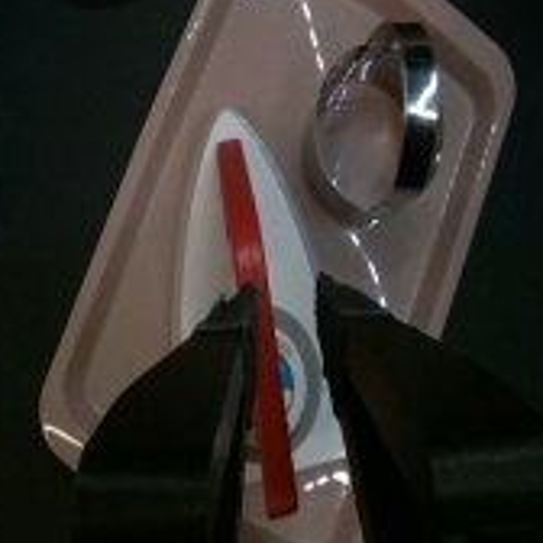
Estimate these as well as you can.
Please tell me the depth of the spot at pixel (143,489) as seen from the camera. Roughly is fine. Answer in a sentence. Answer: The distance between the lens and the spot at pixel (143,489) is 0.07 m.
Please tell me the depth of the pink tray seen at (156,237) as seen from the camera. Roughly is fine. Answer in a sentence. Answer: The distance between the lens and the pink tray seen at (156,237) is 0.23 m.
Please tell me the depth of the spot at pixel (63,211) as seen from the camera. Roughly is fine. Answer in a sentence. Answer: The distance between the lens and the spot at pixel (63,211) is 0.23 m.
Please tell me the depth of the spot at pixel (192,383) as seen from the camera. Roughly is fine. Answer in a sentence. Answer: The distance between the lens and the spot at pixel (192,383) is 0.09 m.
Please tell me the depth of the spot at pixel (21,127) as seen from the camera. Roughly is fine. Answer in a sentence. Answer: The distance between the lens and the spot at pixel (21,127) is 0.23 m.
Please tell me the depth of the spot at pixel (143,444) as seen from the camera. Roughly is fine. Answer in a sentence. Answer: The distance between the lens and the spot at pixel (143,444) is 0.08 m.
